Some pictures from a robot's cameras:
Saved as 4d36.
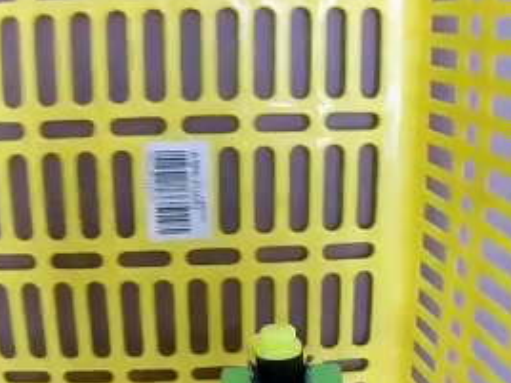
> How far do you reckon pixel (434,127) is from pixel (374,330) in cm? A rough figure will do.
Approximately 10 cm.
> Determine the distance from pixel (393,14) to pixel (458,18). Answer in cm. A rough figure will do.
4 cm
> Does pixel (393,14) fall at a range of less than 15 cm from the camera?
no
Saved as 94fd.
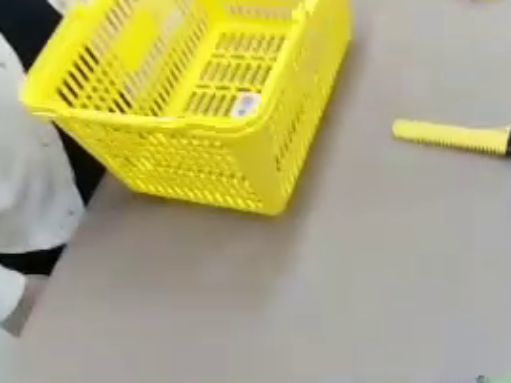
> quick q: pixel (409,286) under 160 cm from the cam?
yes
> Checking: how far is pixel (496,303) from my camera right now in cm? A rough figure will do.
I'd estimate 60 cm.
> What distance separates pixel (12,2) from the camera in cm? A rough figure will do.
Roughly 67 cm.
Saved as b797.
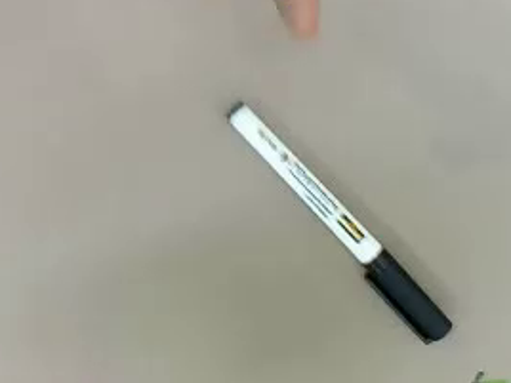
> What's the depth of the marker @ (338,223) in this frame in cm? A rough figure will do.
The depth is 30 cm.
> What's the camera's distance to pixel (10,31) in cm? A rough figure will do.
Maybe 30 cm.
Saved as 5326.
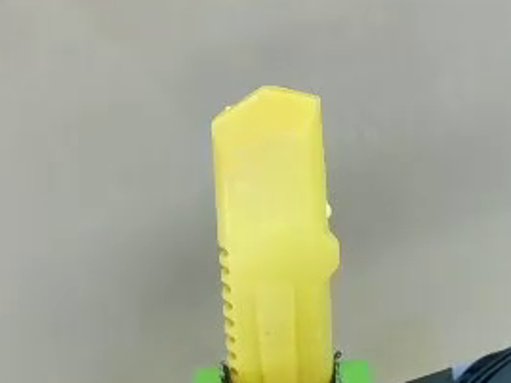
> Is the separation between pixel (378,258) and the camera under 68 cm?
yes
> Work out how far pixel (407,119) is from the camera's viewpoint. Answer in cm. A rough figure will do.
It's roughly 40 cm from the lens.
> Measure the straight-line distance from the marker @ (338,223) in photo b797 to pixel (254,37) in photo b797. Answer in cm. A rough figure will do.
About 9 cm apart.
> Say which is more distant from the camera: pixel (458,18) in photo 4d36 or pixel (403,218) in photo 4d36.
That would be pixel (403,218) in photo 4d36.
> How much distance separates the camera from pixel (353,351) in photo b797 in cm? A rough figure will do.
Maybe 31 cm.
